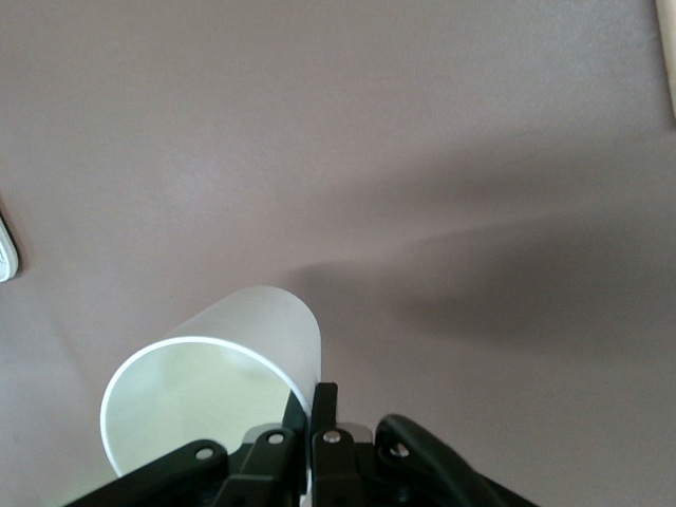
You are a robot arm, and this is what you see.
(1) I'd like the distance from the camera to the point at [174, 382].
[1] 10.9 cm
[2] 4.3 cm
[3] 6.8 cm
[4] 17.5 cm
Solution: 4
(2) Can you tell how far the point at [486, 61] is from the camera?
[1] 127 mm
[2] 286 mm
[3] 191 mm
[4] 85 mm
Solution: 3
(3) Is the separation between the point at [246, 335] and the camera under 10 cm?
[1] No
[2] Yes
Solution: 1
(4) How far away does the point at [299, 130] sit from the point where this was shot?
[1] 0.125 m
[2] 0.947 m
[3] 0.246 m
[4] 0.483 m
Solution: 3
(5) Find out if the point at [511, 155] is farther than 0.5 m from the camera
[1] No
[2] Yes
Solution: 1
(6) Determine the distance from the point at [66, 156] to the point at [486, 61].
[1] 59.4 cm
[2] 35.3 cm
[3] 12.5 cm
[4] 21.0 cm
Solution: 2
